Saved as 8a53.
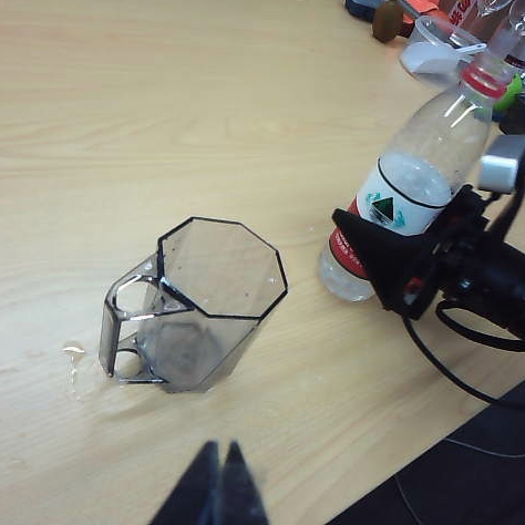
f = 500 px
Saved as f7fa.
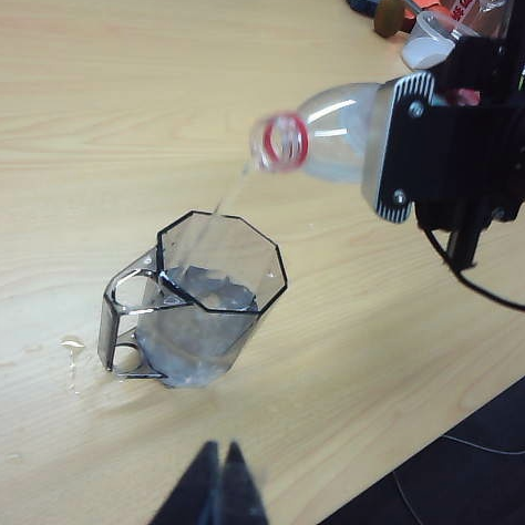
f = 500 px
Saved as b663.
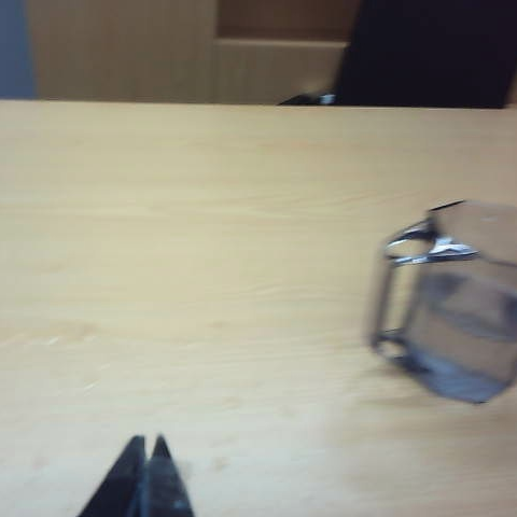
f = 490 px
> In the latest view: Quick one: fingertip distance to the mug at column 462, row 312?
228 mm.
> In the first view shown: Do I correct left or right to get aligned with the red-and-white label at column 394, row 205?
Right.
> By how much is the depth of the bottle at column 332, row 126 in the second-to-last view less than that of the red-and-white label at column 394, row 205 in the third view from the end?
93 mm.
